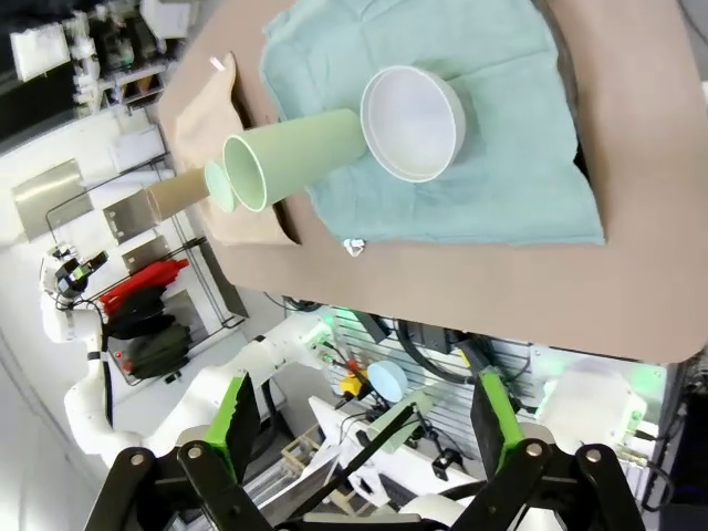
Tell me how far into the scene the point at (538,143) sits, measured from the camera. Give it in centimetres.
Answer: About 32.0 centimetres
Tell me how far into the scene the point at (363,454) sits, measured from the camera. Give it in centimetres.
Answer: About 78.0 centimetres
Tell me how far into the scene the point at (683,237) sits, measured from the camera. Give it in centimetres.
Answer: About 25.8 centimetres
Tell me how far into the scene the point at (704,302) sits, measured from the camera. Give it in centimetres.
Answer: About 26.1 centimetres
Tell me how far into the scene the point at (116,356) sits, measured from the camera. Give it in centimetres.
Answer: About 357.8 centimetres
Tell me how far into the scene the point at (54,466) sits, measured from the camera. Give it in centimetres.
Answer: About 272.6 centimetres
